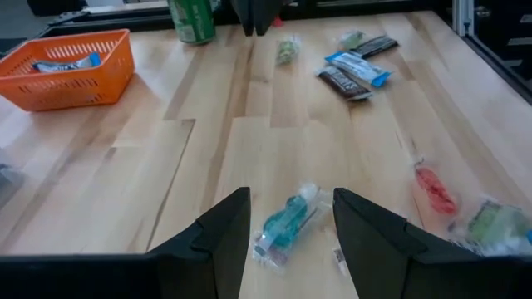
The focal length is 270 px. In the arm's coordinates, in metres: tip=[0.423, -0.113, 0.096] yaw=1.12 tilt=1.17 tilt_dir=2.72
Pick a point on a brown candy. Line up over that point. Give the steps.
Brown candy: pixel (353, 92)
Going straight down, the gripper lands at: (292, 289)
Gap right in the image ≈ 0.082 m
Gap up in the image ≈ 0.205 m
Image right, in the arm's axes = (cos(yaw), sin(yaw)) = (cos(1.12), sin(1.12)) = (0.436, 0.900)
Image up, in the arm's axes = (-sin(yaw), cos(yaw)) = (-0.900, 0.436)
Move = gap right × image right + gap up × image up = 0.082 × (0.436, 0.900) + 0.205 × (-0.900, 0.436) = (-0.149, 0.163) m
Goal = tip + move = (0.423, -0.113) + (-0.149, 0.163) = (0.274, 0.050) m
Length of the move = √((-0.149)² + 0.163²) = 0.221 m
Lined up before the move (within 0.02 m)? 0.221 ≥ 0.02, so no
